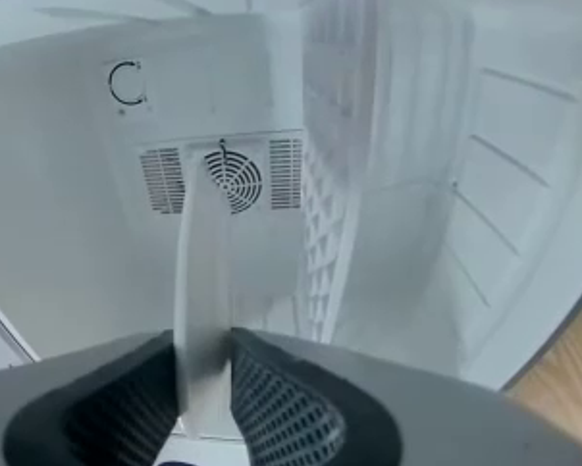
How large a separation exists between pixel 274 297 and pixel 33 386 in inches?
14.21

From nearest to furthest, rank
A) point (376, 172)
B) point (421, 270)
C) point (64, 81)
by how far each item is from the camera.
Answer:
point (64, 81), point (376, 172), point (421, 270)

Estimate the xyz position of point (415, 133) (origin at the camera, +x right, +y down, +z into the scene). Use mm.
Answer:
(137, -101, 305)

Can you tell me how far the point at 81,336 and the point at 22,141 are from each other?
18.9 centimetres

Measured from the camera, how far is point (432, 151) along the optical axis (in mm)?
317

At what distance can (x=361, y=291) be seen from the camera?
1.365 ft

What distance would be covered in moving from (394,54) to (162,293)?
41.4 centimetres

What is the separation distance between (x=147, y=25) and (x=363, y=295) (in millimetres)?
411

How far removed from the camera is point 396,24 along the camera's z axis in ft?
0.775

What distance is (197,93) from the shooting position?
9.85 inches

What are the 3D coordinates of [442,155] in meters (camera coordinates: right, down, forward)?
(0.172, -0.081, 0.319)

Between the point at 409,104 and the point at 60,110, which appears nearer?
the point at 60,110

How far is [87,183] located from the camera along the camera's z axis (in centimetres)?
23.8

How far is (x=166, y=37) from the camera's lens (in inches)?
8.34

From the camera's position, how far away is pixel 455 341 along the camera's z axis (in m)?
0.316

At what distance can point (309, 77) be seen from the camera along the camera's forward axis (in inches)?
9.03

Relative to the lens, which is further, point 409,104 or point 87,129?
point 409,104

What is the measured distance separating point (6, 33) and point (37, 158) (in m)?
0.122

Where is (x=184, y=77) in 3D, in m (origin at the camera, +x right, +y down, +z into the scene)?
(-0.096, -0.148, 0.238)

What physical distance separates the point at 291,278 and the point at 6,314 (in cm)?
32.6

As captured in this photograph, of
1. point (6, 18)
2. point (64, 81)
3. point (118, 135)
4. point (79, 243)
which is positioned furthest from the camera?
point (118, 135)

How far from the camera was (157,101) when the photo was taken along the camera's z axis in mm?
247

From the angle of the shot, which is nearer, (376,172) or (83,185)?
(83,185)
